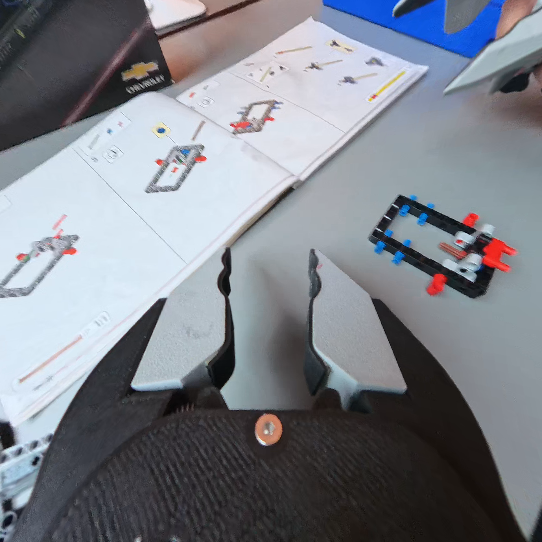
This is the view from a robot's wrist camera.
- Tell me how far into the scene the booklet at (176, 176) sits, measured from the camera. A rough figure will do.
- The camera is 216 millimetres from the booklet at (176, 176).
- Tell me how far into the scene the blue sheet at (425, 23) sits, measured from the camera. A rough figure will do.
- The camera is 319 millimetres from the blue sheet at (425, 23).
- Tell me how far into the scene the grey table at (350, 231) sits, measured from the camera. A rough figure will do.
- The camera is 197 millimetres from the grey table at (350, 231).
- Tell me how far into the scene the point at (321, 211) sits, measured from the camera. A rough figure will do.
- The camera is 206 millimetres from the point at (321, 211).
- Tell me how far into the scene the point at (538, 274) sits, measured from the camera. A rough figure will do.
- The camera is 180 millimetres from the point at (538, 274).
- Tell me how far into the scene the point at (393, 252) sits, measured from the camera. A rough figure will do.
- The camera is 185 millimetres from the point at (393, 252).
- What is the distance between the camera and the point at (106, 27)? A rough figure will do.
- 221 millimetres, roughly.
